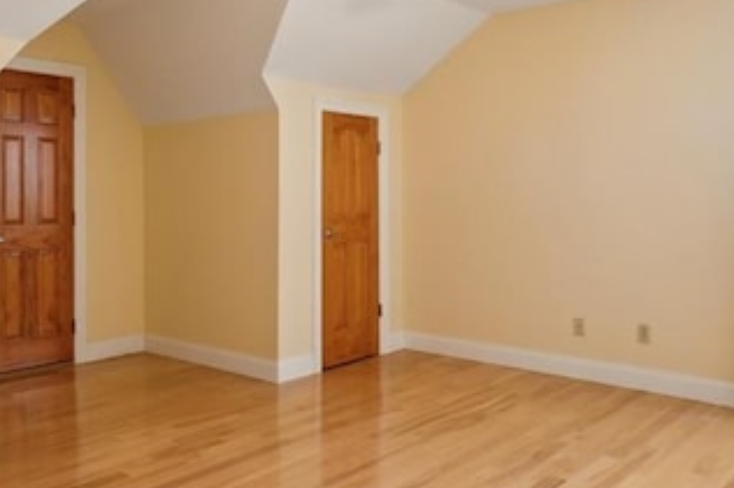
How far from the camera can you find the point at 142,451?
3496 mm

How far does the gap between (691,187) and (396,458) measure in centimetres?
255

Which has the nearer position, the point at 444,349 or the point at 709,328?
the point at 709,328

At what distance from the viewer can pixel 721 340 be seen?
4.32 meters

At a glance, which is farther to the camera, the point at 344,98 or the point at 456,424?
the point at 344,98

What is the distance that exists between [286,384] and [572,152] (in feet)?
8.39

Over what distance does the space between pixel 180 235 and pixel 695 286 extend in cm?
371

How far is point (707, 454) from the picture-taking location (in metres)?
3.55

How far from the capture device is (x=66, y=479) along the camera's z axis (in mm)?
3151

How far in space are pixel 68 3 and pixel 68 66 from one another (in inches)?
77.5

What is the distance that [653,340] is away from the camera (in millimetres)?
4581

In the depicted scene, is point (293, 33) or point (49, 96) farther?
point (49, 96)

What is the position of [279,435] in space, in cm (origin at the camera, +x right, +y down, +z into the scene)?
(-47, 102, 374)

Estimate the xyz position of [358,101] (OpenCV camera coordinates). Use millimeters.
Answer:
(-70, -1135, 5343)

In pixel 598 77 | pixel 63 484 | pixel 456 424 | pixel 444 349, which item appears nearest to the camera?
pixel 63 484

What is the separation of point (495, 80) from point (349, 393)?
2557 millimetres

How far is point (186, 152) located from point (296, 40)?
149 cm

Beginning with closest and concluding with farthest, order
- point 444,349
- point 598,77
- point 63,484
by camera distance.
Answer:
point 63,484, point 598,77, point 444,349

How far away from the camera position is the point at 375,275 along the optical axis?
5.59 m

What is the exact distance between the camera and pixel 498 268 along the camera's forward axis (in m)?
5.30

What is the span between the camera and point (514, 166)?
5154mm

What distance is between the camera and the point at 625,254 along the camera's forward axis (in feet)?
15.3

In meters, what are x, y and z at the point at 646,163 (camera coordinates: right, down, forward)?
(1.83, -0.54, 4.54)
